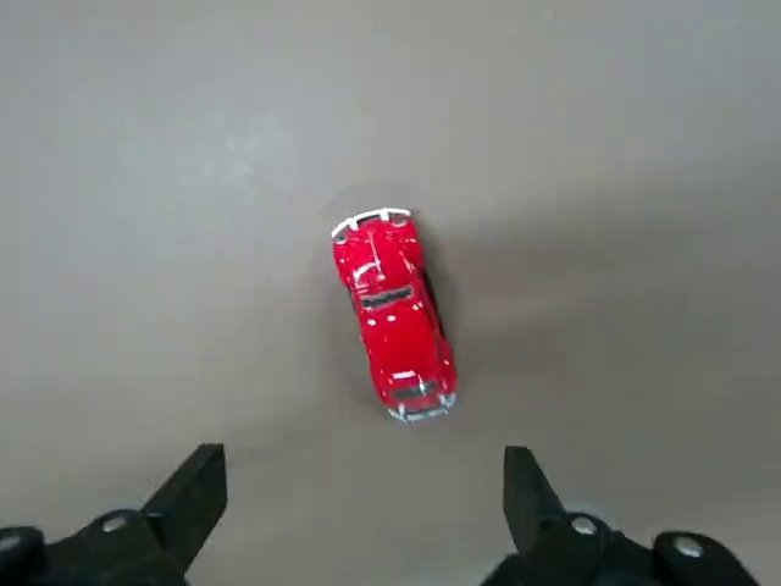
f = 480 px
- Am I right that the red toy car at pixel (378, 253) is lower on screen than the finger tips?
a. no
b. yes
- a
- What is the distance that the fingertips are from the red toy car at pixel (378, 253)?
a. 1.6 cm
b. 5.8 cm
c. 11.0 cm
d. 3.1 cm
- c
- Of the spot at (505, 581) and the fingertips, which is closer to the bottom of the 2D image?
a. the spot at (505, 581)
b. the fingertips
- a
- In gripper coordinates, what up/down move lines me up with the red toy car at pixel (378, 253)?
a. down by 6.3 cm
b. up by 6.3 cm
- b
